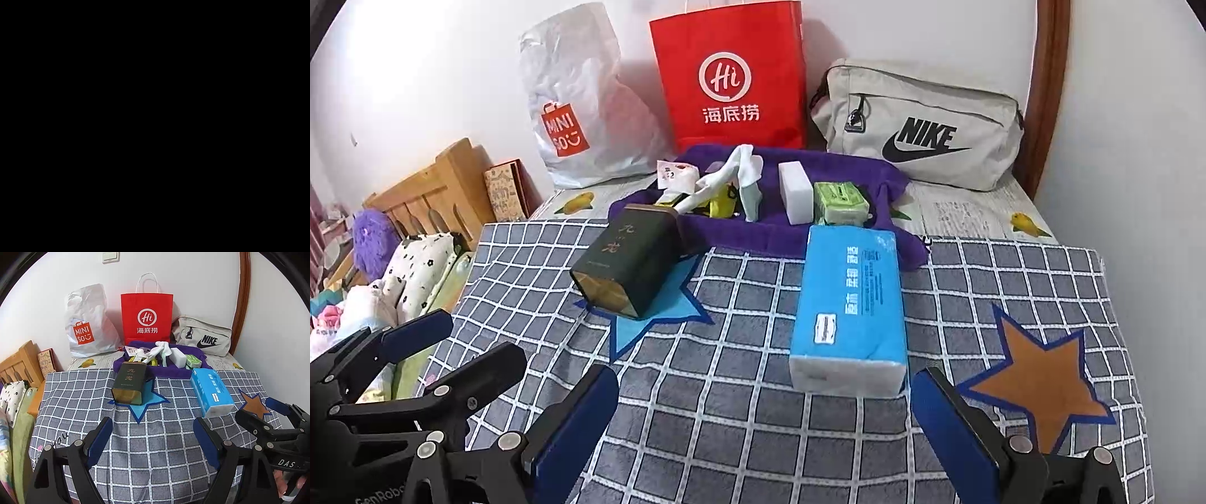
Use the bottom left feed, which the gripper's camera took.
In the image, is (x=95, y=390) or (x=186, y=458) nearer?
(x=186, y=458)

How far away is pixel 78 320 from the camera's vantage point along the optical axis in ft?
1.147

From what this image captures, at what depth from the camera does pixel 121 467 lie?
0.201 m

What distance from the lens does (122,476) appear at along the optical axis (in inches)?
7.37

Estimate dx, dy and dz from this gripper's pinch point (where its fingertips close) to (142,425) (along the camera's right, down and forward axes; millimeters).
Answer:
(-24, 61, 149)

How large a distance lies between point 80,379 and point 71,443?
0.237 m

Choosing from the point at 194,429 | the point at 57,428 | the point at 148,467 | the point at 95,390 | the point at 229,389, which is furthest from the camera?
the point at 229,389

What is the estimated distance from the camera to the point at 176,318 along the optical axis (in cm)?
54.7

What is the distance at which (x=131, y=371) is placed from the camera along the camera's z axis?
0.333 meters

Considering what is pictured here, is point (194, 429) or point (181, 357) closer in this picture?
point (194, 429)

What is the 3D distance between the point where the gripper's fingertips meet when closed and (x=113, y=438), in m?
0.164

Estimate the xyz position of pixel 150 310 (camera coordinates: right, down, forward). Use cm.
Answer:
(-1.0, -33.2, 44.5)

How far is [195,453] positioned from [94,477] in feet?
0.760

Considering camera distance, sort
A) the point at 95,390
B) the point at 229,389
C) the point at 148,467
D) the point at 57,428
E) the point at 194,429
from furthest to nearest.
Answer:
the point at 229,389 → the point at 95,390 → the point at 57,428 → the point at 148,467 → the point at 194,429

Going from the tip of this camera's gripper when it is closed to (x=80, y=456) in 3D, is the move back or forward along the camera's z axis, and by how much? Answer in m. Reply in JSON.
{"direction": "back", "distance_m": 0.073}

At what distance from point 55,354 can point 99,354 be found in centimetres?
46.7

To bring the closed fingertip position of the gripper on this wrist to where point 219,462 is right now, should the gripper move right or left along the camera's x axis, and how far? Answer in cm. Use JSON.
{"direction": "right", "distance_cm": 4.3}

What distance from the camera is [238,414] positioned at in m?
0.112

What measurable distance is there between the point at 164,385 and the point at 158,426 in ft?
0.494

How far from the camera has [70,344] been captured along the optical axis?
43.4 cm

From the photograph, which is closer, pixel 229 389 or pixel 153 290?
pixel 229 389

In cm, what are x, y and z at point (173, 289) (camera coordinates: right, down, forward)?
(11.2, -51.9, 47.3)

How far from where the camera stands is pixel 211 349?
547 mm

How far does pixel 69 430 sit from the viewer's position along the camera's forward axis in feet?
0.793

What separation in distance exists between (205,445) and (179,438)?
0.628ft

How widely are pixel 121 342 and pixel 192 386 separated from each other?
41.9cm

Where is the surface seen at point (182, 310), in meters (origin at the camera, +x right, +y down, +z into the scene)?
(0.166, -0.431, 0.564)
